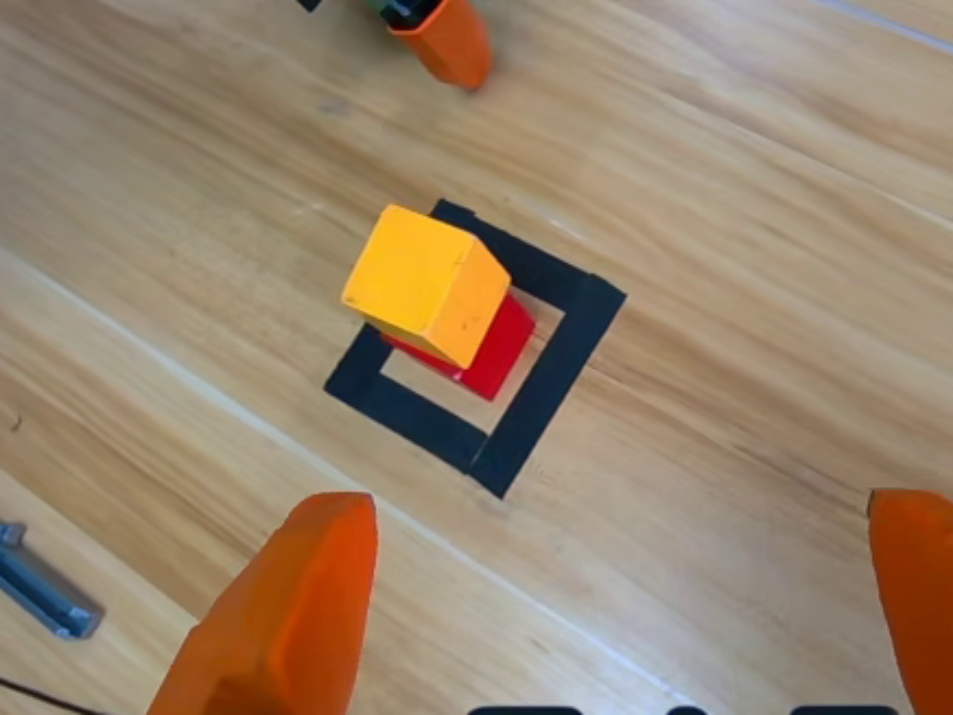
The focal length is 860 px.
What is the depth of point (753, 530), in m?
0.34
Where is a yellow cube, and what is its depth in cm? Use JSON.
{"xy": [427, 280], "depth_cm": 29.6}
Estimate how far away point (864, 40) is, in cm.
36.1
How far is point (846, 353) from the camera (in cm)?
34.2
